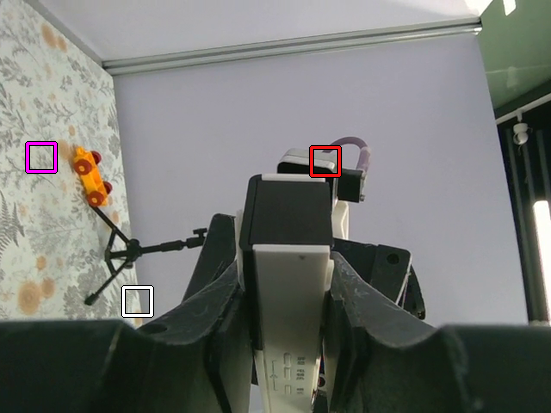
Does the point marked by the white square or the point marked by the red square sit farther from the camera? The point marked by the white square.
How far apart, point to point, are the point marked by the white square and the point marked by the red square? Approximately 762 millimeters.
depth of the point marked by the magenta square Approximately 602 millimeters.
